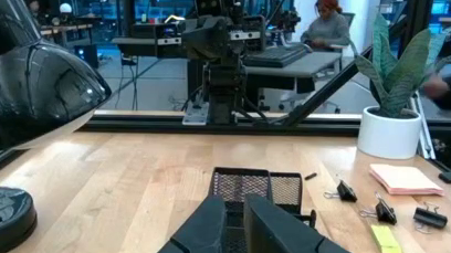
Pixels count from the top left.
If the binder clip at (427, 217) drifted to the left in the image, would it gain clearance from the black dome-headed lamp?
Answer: no
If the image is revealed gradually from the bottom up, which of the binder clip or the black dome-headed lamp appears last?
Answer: the black dome-headed lamp
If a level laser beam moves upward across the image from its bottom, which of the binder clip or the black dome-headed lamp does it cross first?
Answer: the binder clip
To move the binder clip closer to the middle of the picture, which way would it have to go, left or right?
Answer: left
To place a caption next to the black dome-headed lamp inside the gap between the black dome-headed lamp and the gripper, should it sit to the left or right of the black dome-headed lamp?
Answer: right
